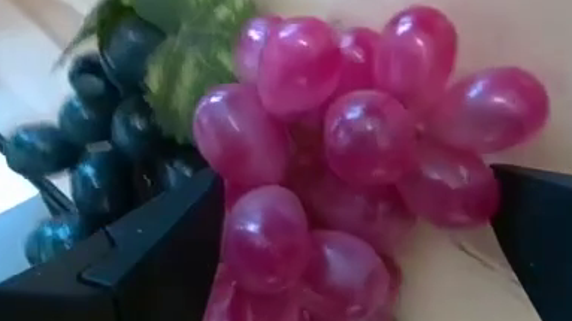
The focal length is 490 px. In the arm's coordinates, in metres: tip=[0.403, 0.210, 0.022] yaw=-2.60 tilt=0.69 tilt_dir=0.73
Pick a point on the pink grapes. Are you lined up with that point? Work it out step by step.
Pink grapes: at (347, 156)
Spot straight below the gripper: (358, 185)
Error right in the picture ≈ 0.003 m
Error up in the picture ≈ 0.015 m
Picture right, in the arm's axes = (cos(yaw), sin(yaw)) = (cos(-2.60), sin(-2.60)) = (-0.857, -0.516)
Picture up, in the arm's axes = (-sin(yaw), cos(yaw)) = (0.516, -0.857)
Move = error right × picture right + error up × picture up = 0.003 × (-0.857, -0.516) + 0.015 × (0.516, -0.857) = (0.005, -0.014) m
New position = tip + move = (0.403, 0.210) + (0.005, -0.014) = (0.408, 0.196) m
Length of the move = √(0.005² + (-0.014)²) = 0.015 m
Lined up (within 0.02 m)? 0.015 < 0.02, so yes
